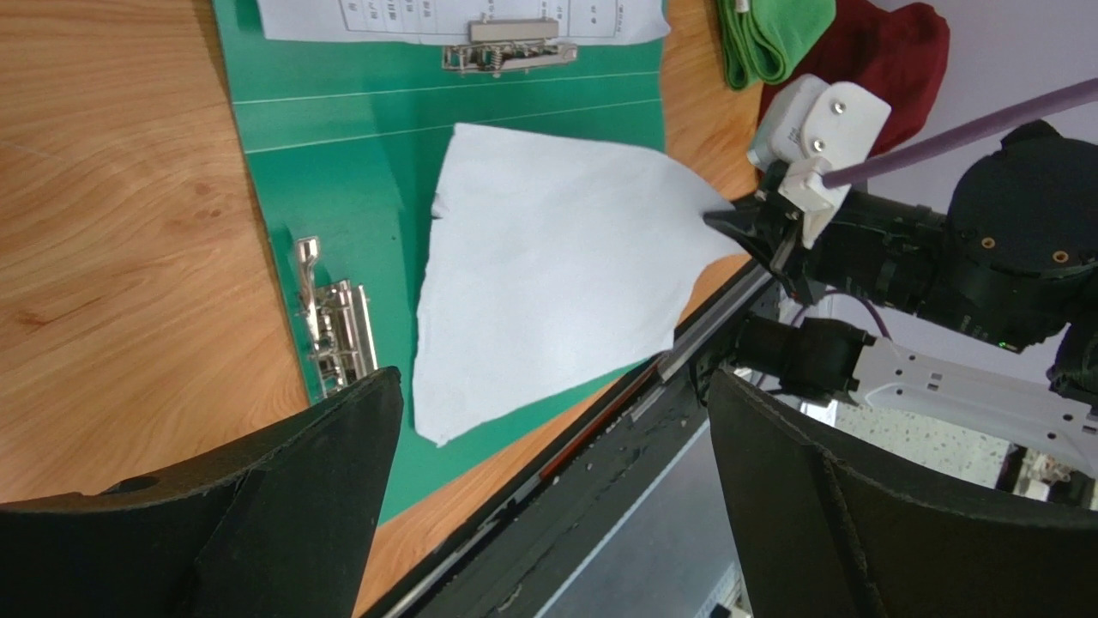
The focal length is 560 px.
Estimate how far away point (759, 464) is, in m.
0.11
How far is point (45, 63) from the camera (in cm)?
19.6
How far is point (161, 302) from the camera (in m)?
0.24
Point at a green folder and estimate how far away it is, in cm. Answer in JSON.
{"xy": [348, 108], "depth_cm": 27.5}
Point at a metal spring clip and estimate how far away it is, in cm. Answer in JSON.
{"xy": [509, 45], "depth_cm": 33.2}
